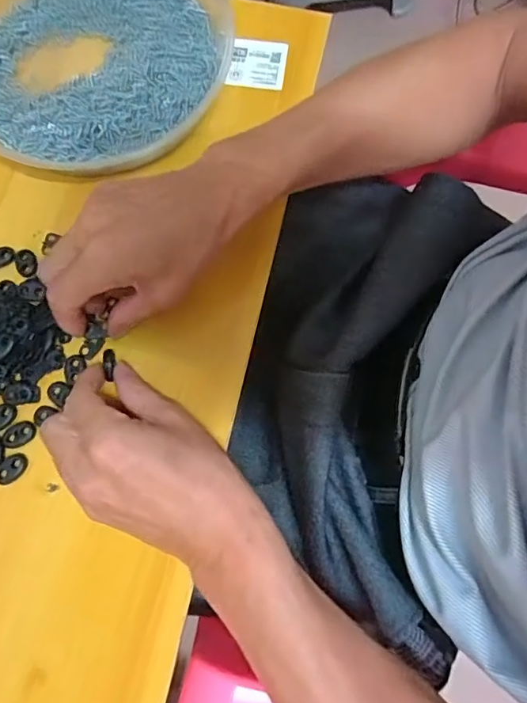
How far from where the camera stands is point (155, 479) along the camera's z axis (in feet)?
0.919

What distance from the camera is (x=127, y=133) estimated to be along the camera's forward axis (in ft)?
1.253

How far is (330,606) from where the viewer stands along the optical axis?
11.63 inches

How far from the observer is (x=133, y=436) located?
0.282 m

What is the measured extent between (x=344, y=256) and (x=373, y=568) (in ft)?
0.751

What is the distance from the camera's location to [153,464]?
282 millimetres

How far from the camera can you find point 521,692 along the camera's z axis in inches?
11.57

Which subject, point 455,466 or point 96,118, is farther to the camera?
point 96,118

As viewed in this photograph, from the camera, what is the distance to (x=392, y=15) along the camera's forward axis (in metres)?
1.010

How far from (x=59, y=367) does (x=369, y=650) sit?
0.255 m

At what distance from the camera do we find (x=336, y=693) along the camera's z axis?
0.890 ft

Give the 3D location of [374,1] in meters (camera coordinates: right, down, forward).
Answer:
(0.230, -0.722, 0.981)

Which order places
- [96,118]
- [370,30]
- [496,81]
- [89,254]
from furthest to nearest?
[370,30]
[96,118]
[496,81]
[89,254]

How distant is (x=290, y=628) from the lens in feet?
0.905

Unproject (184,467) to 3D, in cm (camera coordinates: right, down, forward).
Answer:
(-4.4, 6.3, 28.8)

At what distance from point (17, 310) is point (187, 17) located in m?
0.282

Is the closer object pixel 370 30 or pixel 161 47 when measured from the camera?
pixel 161 47

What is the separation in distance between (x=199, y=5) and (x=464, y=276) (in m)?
0.311

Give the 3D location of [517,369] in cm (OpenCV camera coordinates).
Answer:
(13.4, 0.8, 27.5)

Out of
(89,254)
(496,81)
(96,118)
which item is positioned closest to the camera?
(89,254)

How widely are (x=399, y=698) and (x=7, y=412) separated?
0.944 ft

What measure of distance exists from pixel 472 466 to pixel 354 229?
0.220m
